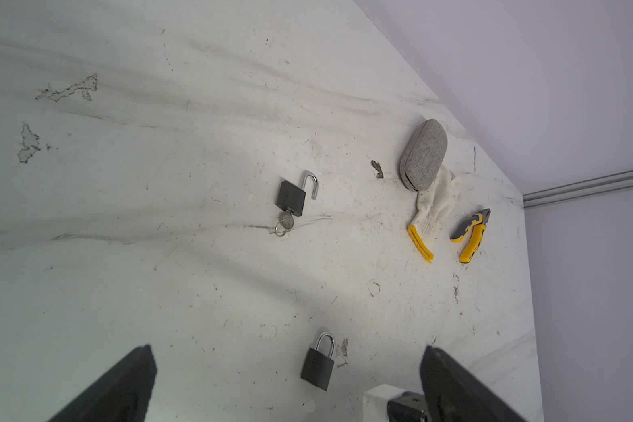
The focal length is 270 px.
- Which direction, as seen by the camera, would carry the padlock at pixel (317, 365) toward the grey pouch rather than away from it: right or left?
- right
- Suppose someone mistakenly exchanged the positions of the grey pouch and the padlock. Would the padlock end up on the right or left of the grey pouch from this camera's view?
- right
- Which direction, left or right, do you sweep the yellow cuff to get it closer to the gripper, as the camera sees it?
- left
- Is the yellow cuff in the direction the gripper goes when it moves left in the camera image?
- no
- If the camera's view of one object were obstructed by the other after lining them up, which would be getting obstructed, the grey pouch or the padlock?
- the grey pouch
